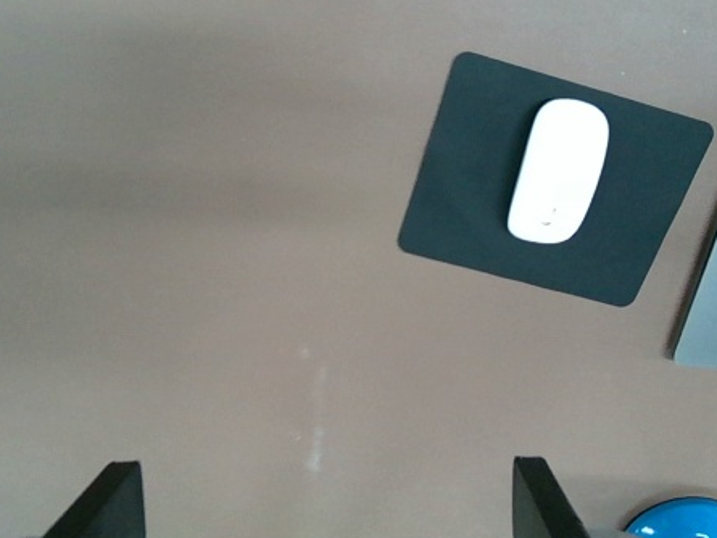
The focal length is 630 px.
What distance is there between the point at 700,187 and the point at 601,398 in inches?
8.04

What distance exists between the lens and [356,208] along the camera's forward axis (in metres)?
0.488

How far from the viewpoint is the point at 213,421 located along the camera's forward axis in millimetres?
578

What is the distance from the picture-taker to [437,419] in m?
0.573

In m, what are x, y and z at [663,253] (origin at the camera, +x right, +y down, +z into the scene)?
(0.248, -0.013, 0.501)

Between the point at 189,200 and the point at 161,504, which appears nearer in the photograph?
the point at 189,200

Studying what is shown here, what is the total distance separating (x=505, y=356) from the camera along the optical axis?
54.4cm

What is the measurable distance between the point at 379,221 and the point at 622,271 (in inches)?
8.06

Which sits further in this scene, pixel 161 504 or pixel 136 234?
pixel 161 504

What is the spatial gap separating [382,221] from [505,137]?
0.114 meters

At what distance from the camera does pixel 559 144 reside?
446mm

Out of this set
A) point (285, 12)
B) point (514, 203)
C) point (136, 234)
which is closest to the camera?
point (285, 12)

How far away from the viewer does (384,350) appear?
21.35 inches

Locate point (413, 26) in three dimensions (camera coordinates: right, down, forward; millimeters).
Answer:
(39, -171, 429)

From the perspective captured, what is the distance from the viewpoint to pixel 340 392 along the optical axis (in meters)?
0.562

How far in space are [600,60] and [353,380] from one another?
1.076 feet

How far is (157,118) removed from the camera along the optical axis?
0.460 m

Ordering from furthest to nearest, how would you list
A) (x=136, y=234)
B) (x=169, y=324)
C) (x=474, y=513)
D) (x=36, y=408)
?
(x=474, y=513) → (x=36, y=408) → (x=169, y=324) → (x=136, y=234)

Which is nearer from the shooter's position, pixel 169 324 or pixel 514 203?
pixel 514 203

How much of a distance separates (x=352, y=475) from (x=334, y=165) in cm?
30.4

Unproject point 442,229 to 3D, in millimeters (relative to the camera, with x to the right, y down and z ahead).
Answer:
(67, -32, 494)

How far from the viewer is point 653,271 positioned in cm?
50.8

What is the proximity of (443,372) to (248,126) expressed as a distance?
0.877 ft
